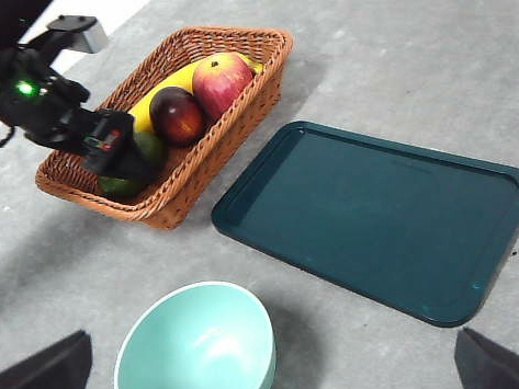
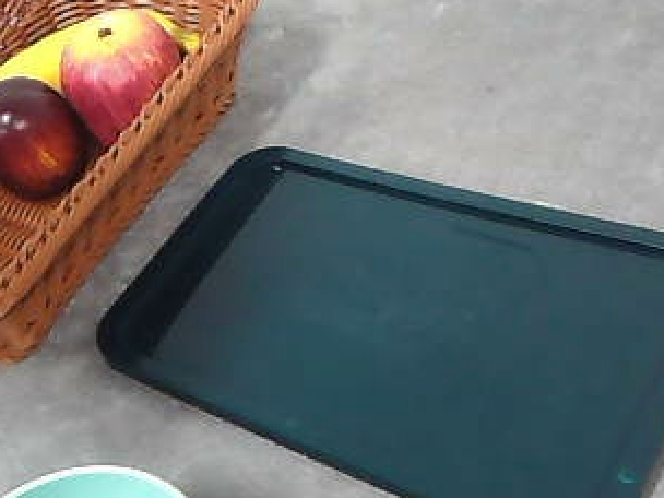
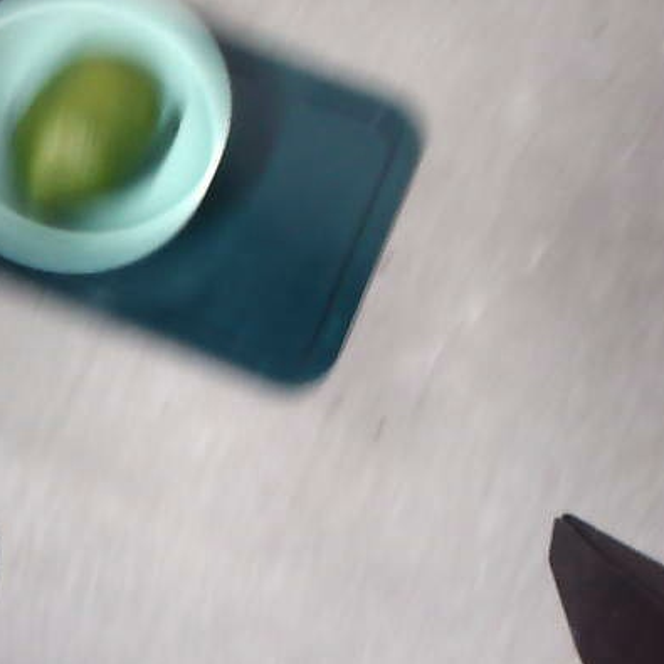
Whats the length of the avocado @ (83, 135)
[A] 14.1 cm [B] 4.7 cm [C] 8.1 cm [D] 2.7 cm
[C] 8.1 cm
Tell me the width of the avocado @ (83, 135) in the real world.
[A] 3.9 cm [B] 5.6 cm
[B] 5.6 cm
